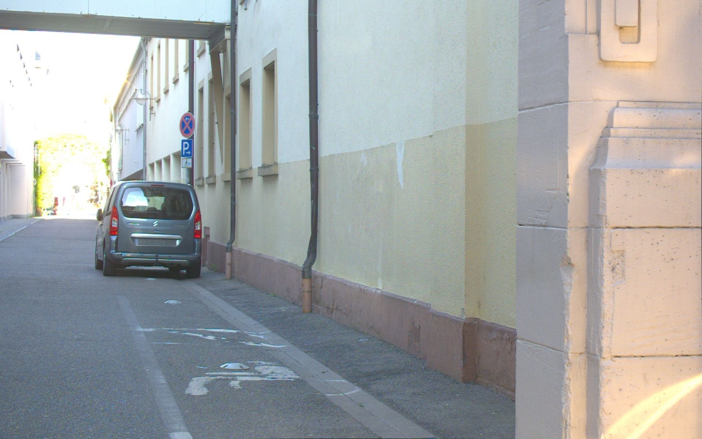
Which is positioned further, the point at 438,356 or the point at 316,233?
the point at 316,233

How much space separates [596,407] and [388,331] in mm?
7773

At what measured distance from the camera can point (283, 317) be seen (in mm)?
14385

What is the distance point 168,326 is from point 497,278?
5.62 m

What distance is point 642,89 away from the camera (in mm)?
3457

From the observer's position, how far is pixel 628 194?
11.0 feet

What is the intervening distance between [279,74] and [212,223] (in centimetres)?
523

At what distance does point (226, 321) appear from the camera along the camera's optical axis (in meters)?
14.0

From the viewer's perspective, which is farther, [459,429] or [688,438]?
[459,429]

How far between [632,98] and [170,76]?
3961cm

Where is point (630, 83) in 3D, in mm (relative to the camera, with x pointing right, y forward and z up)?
(778, 3457, 360)

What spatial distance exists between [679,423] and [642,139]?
0.77 m

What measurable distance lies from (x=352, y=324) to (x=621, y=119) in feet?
31.2

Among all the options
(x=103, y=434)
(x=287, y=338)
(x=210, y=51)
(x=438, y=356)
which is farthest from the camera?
(x=210, y=51)

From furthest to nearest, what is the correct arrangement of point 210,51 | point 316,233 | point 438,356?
point 210,51 > point 316,233 > point 438,356

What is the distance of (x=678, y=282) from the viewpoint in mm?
3399

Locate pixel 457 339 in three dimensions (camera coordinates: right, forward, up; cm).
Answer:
(76, 873, -86)

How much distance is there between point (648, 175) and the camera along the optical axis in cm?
338

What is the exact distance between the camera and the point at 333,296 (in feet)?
45.3

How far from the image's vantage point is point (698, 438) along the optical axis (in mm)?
3403

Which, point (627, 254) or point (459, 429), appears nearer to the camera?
point (627, 254)

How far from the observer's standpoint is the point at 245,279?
857 inches

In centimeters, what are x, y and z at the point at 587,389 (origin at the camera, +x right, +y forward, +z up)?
(66, 345, -48)
